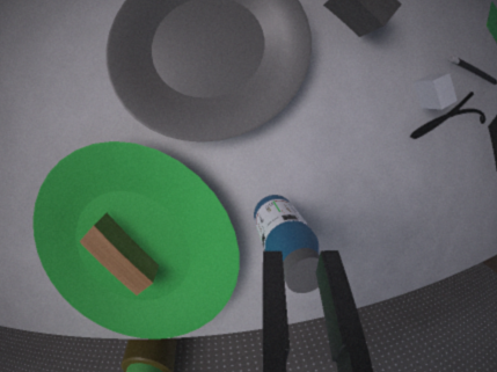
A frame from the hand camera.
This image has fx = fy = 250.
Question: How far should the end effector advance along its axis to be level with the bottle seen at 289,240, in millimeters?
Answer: Close to 69mm.

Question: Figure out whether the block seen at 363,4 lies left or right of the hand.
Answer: It's right for the block seen at 363,4.

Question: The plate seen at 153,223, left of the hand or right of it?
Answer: Left.

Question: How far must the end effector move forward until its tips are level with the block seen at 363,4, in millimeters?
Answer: Still 164mm.

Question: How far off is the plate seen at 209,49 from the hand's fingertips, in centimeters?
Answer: Around 20.4cm, I'd say.

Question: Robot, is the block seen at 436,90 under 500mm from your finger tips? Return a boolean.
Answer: True

